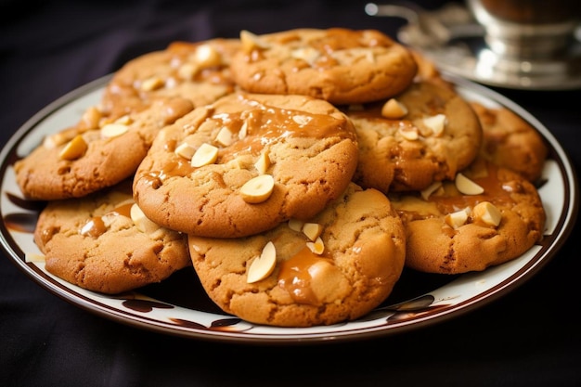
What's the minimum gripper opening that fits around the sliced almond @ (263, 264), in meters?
0.007 meters
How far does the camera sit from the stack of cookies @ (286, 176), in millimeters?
346 millimeters
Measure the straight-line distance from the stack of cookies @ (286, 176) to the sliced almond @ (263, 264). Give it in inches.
1.3 inches
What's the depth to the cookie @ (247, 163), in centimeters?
35.4 centimeters
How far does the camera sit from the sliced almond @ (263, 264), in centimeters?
33.4 centimeters
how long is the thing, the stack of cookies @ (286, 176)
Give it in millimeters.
197 millimeters
